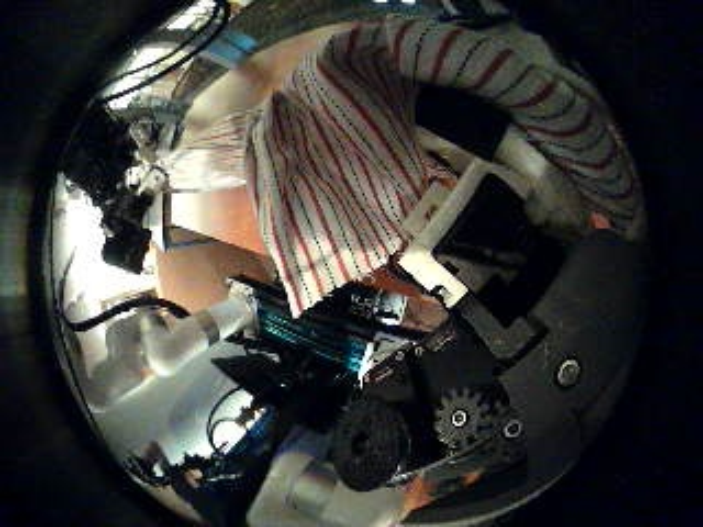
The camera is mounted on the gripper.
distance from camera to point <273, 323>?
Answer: ~427 mm.
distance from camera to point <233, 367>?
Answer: ~349 mm.
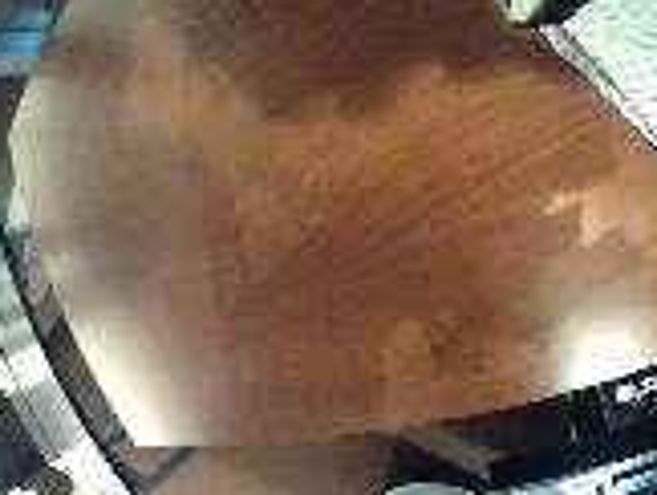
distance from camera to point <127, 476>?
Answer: ~512 mm.
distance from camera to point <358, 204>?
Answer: ~180 mm.
